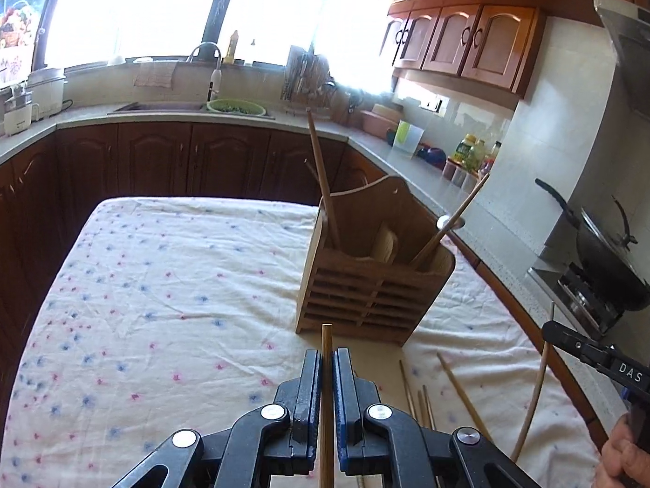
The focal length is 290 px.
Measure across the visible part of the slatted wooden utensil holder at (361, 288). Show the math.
Real span: about 18.8 cm
Opposite edges: (369, 339), (388, 176)
Span in the image = sqrt((388 - 369)^2 + (339 - 176)^2) = 164 px
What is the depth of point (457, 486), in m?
0.051
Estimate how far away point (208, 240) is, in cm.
41.7
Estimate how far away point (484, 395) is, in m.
0.319
